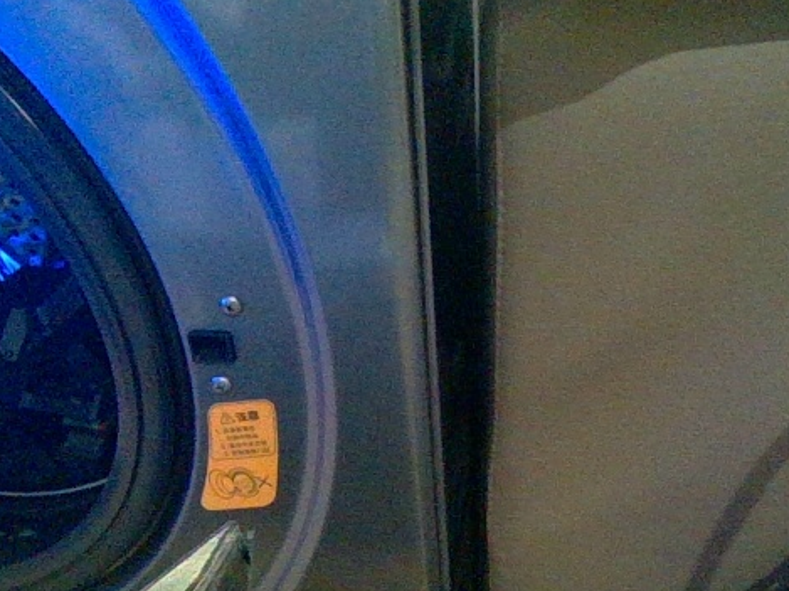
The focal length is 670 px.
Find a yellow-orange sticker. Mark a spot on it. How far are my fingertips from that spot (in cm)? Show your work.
Where the fingertips would meet: pixel (507, 534), depth: about 10.0 cm
Yellow-orange sticker: pixel (239, 453), depth: about 30.4 cm
Forward = object depth - fingertip depth = 30.4 - 10.0 = 20.4 cm
Right of the fingertips: about -10.6 cm
Down from the fingertips: about 0.9 cm
Distance = sqrt(forward^2 + right^2 + down^2) = sqrt(20.4^2 + (-10.6)^2 + 0.9^2) = 23.0 cm
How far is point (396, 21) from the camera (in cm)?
21.2
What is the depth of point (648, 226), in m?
0.252
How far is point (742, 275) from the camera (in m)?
0.258
